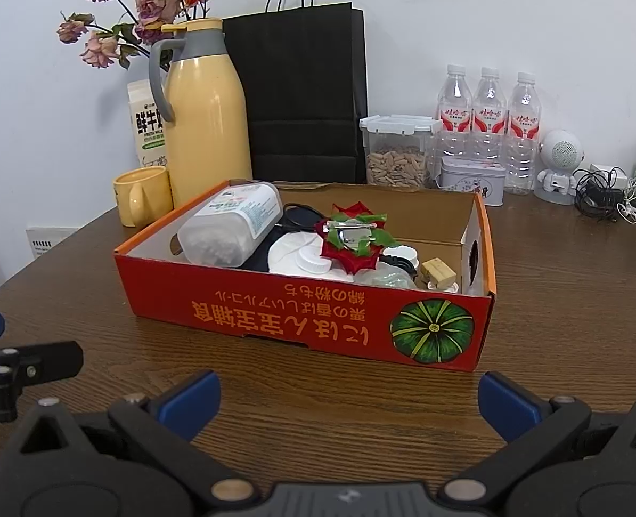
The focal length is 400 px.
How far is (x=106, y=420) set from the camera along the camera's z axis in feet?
0.255

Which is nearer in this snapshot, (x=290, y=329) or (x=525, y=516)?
(x=525, y=516)

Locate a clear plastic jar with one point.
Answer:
(230, 229)

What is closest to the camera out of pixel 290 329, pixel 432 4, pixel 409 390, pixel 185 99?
pixel 409 390

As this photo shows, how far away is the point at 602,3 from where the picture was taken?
0.475m

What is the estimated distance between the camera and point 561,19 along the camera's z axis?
0.524m

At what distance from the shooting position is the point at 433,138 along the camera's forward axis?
602 mm

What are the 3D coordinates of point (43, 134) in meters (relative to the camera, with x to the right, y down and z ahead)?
(-0.859, -0.394, 0.971)

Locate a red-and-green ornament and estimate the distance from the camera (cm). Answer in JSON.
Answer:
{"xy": [352, 242], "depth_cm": 32.0}

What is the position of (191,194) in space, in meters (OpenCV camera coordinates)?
(-0.201, -0.102, 0.602)

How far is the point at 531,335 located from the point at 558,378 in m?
0.056

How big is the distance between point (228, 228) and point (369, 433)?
7.53 inches

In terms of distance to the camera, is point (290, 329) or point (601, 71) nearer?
point (290, 329)

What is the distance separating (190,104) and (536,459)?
1.960 feet

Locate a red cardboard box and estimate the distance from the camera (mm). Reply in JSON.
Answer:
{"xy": [297, 317], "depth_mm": 298}

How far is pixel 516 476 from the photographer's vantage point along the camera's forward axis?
0.054 metres

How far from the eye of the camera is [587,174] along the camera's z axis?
59.4cm

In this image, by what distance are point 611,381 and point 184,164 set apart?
0.611 meters

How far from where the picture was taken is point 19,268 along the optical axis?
131.3 centimetres

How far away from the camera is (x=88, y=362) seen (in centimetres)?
31.0

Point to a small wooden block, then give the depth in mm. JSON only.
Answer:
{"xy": [437, 272], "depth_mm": 369}
